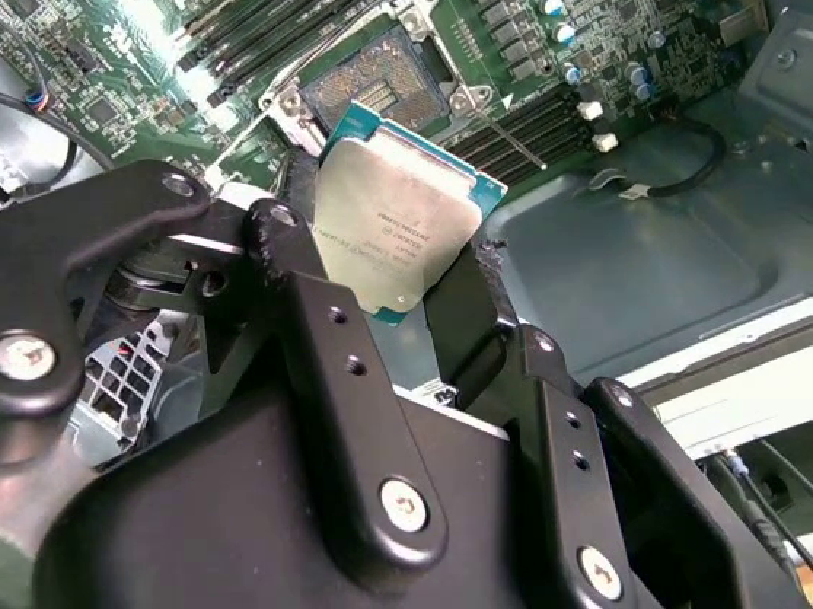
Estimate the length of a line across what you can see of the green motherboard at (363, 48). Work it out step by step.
Actual size ≈ 33.5 cm
Opposite edges: (34, 48), (721, 48)
Apparent size = 721 - 34 = 687 px
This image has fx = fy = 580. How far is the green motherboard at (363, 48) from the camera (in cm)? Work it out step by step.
Distance = focal length * actual size / apparent size = 580 * 33.5 / 687 = 28.3 cm
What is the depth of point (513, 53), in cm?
27.4
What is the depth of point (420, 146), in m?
0.14
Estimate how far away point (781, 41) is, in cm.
22.2
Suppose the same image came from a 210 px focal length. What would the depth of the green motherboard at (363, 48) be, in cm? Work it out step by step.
Distance = focal length * actual size / apparent size = 210 * 33.5 / 687 = 10.2 cm
